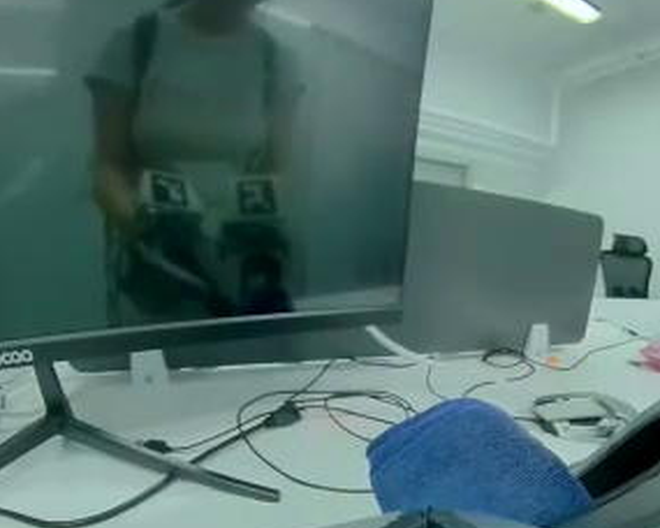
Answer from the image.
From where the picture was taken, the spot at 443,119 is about 117.3 inches away.
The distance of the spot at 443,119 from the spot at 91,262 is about 128.0 inches.
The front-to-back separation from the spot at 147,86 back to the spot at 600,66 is 88.8 inches.
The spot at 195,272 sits 9.6 inches from the camera.
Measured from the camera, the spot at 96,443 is 9.7 inches away.
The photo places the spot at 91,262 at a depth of 8.4 inches.
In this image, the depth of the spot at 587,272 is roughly 19.1 inches.
